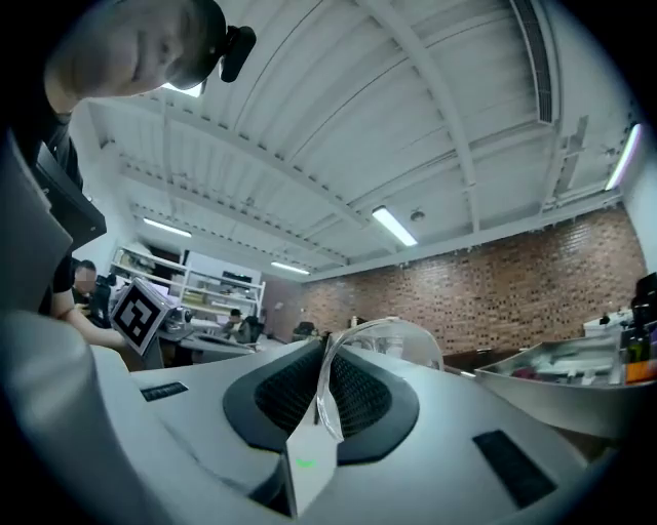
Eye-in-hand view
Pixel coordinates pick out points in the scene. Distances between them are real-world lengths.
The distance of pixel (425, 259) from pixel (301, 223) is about 3.51 m.
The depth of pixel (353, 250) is 5.40 m.
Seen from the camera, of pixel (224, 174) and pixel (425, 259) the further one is pixel (425, 259).
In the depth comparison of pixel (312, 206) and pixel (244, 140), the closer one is pixel (244, 140).
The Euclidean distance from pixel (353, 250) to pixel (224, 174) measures 4.40 m.
